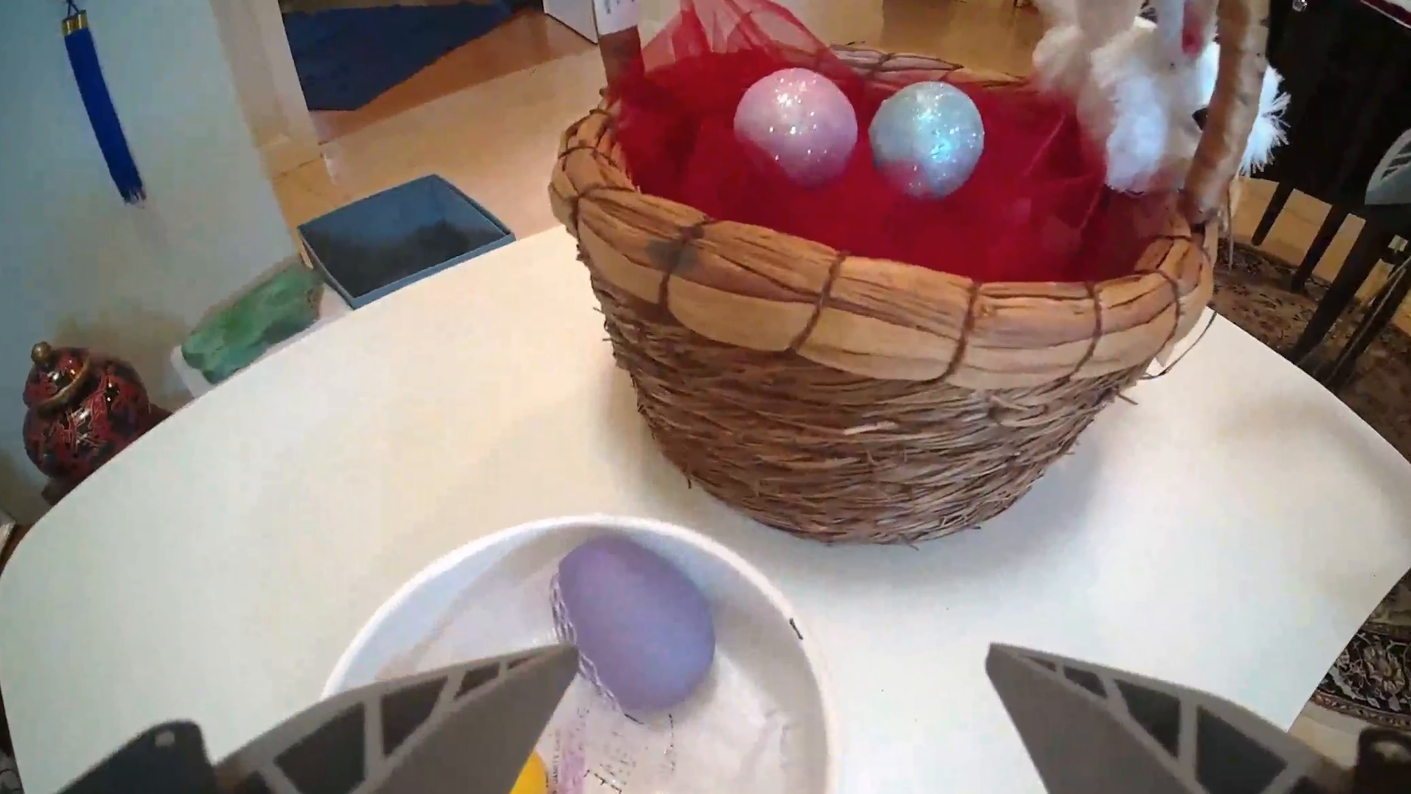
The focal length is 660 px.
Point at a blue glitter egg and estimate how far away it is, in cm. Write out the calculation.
Location: (926, 140)
Opposite edges: (889, 97), (968, 177)
Size in the image = √((968 − 889)² + (177 − 97)²) = 112 px
Physical size ≈ 3.9 cm
Depth = focal length × physical size ÷ size in the image = 660 × 3.9 ÷ 112 = 23.0 cm
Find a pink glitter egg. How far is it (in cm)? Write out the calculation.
Location: (793, 128)
Opposite edges: (752, 85), (849, 158)
Size in the image = √((849 − 752)² + (158 − 85)²) = 121 px
Physical size ≈ 3.9 cm
Depth = focal length × physical size ÷ size in the image = 660 × 3.9 ÷ 121 = 21.3 cm
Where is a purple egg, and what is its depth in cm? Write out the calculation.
Location: (638, 631)
Opposite edges: (566, 553), (701, 688)
Size in the image = √((701 − 566)² + (688 − 553)²) = 191 px
Physical size ≈ 5.5 cm
Depth = focal length × physical size ÷ size in the image = 660 × 5.5 ÷ 191 = 19.0 cm
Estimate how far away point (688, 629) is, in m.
0.187
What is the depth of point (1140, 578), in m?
0.265
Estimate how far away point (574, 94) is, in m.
2.565
